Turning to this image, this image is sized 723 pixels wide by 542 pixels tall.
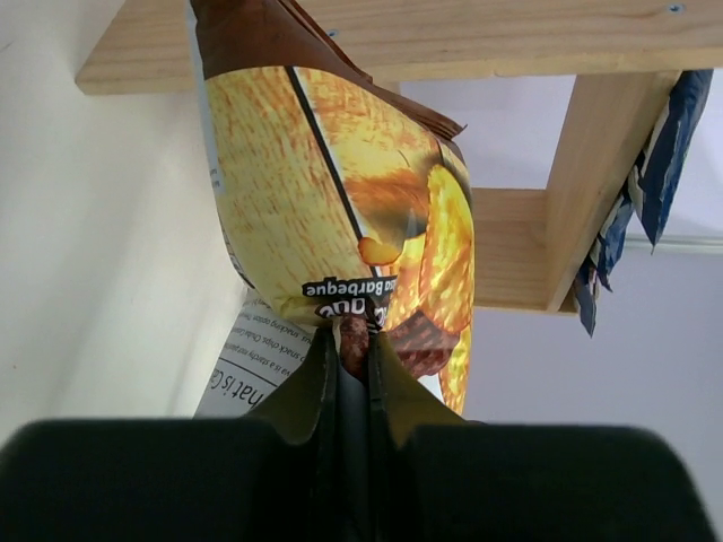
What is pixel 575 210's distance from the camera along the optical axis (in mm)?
441

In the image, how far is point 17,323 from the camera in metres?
0.31

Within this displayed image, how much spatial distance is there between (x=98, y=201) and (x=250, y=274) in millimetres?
316

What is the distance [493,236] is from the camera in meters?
0.64

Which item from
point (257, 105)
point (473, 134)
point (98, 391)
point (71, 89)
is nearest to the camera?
point (257, 105)

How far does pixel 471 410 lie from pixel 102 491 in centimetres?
97.0

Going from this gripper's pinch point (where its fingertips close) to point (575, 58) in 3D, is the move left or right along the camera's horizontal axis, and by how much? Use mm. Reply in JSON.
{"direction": "right", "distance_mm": 129}

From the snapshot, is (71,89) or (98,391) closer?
(71,89)

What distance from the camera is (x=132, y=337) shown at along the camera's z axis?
0.42 m

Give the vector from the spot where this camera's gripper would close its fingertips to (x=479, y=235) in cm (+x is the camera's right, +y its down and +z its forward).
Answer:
(17.3, -7.8, 49.9)

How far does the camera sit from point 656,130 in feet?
0.93

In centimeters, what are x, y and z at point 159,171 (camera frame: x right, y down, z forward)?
(-20.7, -10.6, 44.6)

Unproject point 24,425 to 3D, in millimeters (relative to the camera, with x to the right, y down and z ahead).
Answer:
(-252, 111, 323)

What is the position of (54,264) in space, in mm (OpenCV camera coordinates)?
(-240, -8, 339)

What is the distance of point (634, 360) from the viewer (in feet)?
3.00

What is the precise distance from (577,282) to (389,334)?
419 millimetres

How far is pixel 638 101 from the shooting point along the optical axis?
28.3 cm

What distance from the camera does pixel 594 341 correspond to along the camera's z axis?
94.3 cm

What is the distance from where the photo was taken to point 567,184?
48.5 centimetres

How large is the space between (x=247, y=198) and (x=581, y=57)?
23.5 centimetres

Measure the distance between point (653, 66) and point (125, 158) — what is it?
1.363 ft

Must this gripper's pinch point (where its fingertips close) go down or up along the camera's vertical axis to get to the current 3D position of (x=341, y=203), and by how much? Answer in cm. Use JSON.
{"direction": "up", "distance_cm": 4.0}

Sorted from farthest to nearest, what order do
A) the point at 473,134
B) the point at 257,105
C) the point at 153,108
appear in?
1. the point at 473,134
2. the point at 153,108
3. the point at 257,105

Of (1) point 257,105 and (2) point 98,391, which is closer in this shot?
(1) point 257,105

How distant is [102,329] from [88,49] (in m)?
0.23

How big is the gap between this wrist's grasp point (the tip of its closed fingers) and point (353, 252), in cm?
3.5
